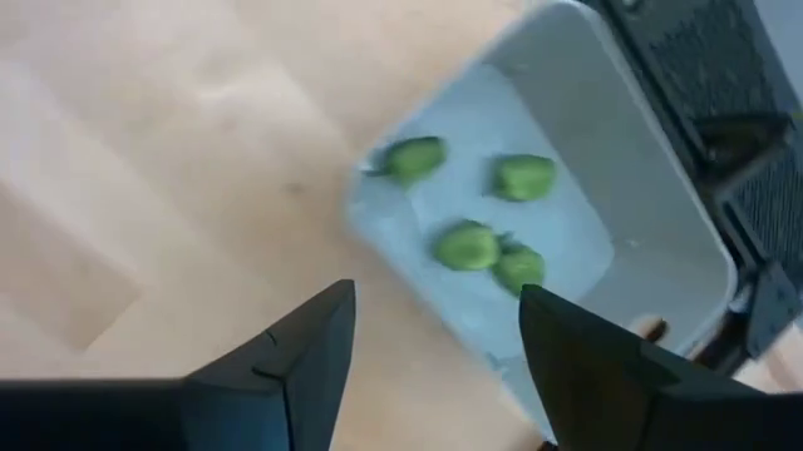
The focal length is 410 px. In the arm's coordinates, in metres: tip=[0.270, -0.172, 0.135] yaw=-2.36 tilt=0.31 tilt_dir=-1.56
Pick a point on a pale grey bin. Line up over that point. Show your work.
Pale grey bin: pixel (653, 252)
Going straight down, the gripper lands at: (371, 228)
Offset right in the image ~ 0.184 m
Offset up in the image ~ -0.019 m
Image right, in the arm's axes = (cos(yaw), sin(yaw)) = (cos(-2.36), sin(-2.36)) = (-0.710, -0.704)
Image up, in the arm's axes = (-sin(yaw), cos(yaw)) = (0.704, -0.710)
Move = offset right * image right + offset up * image up = 0.184 * (-0.710, -0.704) + (-0.019) * (0.704, -0.710) = (-0.144, -0.116) m
New position = tip + move = (0.270, -0.172) + (-0.144, -0.116) = (0.126, -0.288) m
Distance to move = sqrt((-0.144)**2 + (-0.116)**2) = 0.185 m
Lined up already (within 0.02 m)? 0.185 >= 0.02, so no
